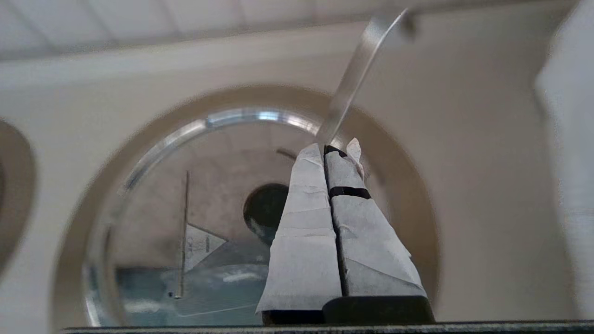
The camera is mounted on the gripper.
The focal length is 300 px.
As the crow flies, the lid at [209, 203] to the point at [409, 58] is 24.9 cm.
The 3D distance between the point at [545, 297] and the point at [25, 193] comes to 44.8 cm.
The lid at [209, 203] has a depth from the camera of 26.0 cm.
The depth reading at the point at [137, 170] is 27.6 cm.
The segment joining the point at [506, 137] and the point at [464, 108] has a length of 4.4 cm.
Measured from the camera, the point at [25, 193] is 28.7 cm away.
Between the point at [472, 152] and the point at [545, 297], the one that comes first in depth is the point at [545, 297].
